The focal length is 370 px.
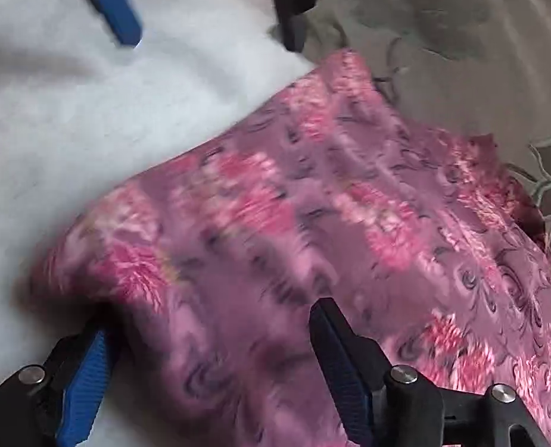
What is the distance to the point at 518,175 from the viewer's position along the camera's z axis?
0.876 feet

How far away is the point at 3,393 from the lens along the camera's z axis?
0.057 meters

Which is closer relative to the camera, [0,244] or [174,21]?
[0,244]

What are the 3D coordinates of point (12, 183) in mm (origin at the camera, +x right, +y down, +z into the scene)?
(-95, -14, 108)

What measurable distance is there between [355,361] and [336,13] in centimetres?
29.1

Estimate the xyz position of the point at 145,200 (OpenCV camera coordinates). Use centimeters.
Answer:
(-4.3, -0.8, 11.7)

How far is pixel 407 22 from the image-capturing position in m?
0.268

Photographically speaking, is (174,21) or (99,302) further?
(174,21)

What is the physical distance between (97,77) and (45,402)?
0.155m

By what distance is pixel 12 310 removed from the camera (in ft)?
0.295

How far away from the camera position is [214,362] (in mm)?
102

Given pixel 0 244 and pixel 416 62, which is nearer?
pixel 0 244

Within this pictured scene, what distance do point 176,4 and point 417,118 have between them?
211mm

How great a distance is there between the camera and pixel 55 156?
0.408 ft

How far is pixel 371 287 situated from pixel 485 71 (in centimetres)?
24.4

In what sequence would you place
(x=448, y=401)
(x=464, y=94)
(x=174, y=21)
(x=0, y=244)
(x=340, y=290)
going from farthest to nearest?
1. (x=464, y=94)
2. (x=174, y=21)
3. (x=340, y=290)
4. (x=0, y=244)
5. (x=448, y=401)

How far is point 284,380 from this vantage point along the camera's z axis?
0.105 meters

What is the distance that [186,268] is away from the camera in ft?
0.366

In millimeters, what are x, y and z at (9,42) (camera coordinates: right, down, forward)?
(-134, -94, 135)

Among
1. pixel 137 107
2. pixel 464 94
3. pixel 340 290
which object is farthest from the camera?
pixel 464 94

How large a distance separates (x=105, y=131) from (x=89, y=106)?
0.054 feet

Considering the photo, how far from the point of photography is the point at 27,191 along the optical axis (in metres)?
0.111

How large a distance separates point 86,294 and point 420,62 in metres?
0.295
